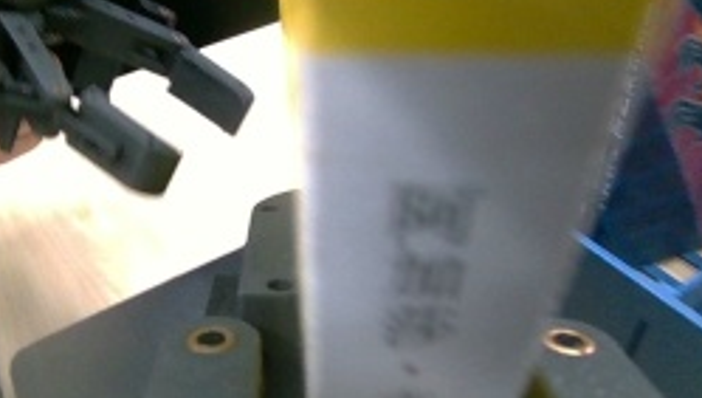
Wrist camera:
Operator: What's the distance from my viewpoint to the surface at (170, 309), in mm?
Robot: ~270mm.
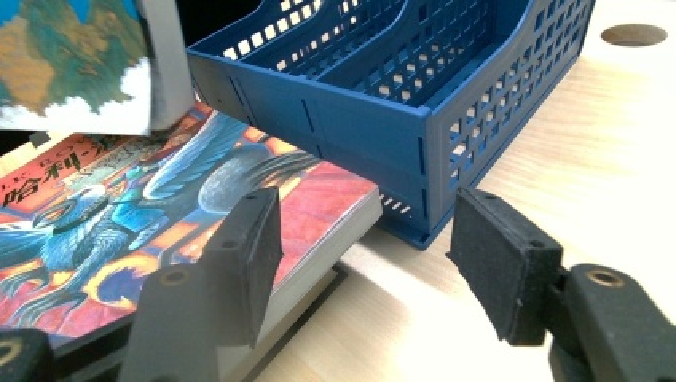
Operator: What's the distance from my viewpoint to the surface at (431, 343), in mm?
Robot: ~176mm.
